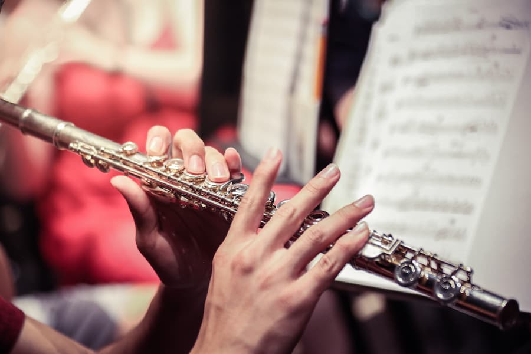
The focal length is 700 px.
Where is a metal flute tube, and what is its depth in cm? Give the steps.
Position in the image: (463, 301)
Opposite edges: (352, 259), (517, 316)
Apparent span = sqrt((517 - 352)^2 + (316 - 259)^2) = 175 px
True span ≈ 15.5 cm
Distance from the camera = focal length * true span / apparent span = 700 * 15.5 / 175 = 62.0 cm
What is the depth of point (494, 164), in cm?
85.4
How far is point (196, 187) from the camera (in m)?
0.701
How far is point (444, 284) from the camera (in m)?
0.630
